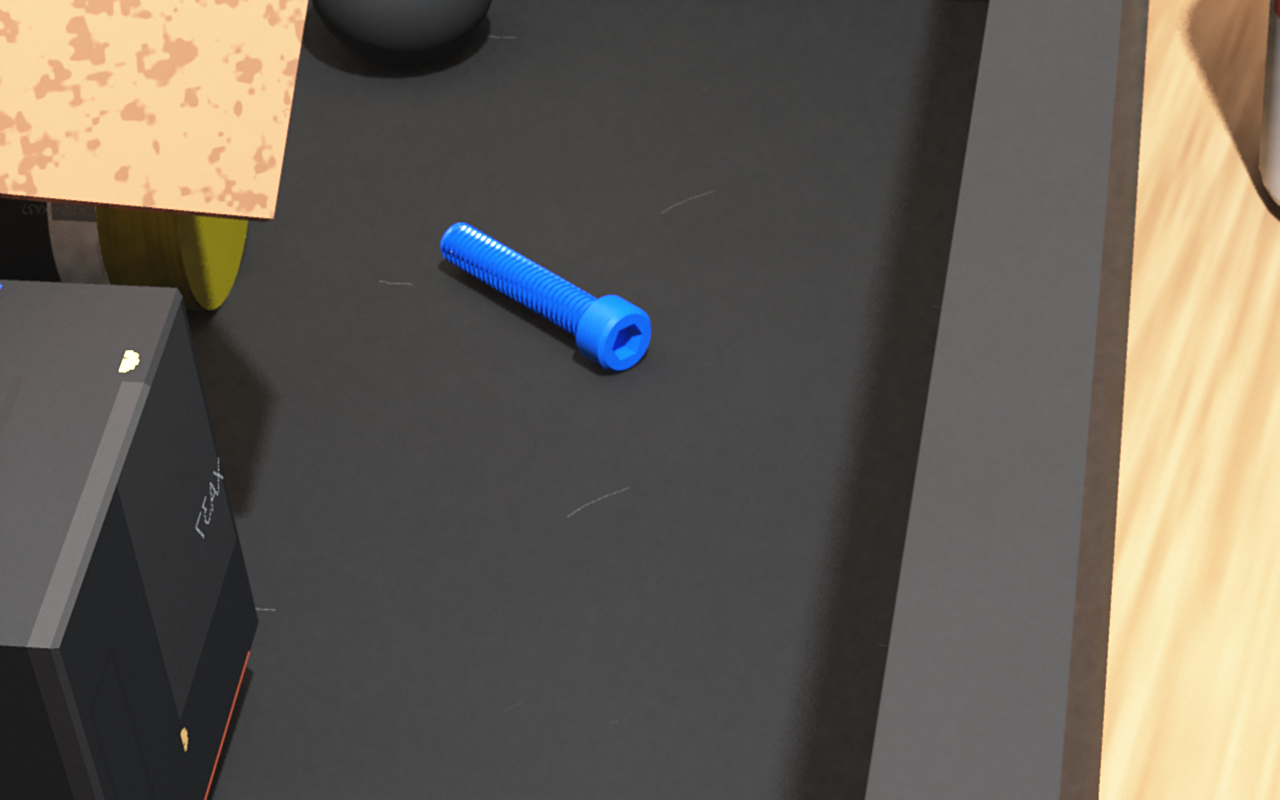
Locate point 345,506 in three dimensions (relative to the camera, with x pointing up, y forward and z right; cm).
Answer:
(-1.8, 55.6, -5.0)

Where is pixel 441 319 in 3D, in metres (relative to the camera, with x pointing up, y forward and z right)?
(0.015, 0.606, -0.036)

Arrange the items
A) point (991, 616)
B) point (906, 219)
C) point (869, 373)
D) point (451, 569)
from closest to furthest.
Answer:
point (991, 616) → point (451, 569) → point (869, 373) → point (906, 219)

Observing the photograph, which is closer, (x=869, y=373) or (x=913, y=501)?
(x=913, y=501)

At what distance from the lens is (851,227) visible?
24.75 inches

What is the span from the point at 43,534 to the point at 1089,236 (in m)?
0.182

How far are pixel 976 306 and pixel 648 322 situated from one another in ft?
1.014

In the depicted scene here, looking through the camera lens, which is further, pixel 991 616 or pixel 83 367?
pixel 83 367

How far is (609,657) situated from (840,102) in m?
0.191

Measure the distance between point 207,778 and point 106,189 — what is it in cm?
8.7

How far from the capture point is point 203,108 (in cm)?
46.9

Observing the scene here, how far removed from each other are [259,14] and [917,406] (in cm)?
15.8

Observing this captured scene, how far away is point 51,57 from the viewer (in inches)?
18.01

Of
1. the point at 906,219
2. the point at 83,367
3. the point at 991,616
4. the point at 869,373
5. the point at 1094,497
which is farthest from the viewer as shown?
the point at 906,219

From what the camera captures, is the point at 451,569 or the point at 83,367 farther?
the point at 451,569

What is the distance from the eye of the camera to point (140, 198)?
469mm

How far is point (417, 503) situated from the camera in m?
0.556

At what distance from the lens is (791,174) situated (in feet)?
2.124

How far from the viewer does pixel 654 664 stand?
0.515 metres

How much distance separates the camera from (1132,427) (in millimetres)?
572

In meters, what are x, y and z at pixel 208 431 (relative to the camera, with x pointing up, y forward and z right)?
(-0.004, 0.472, -0.062)

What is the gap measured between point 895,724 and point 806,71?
1.518 ft

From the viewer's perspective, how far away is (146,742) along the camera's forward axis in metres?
0.449
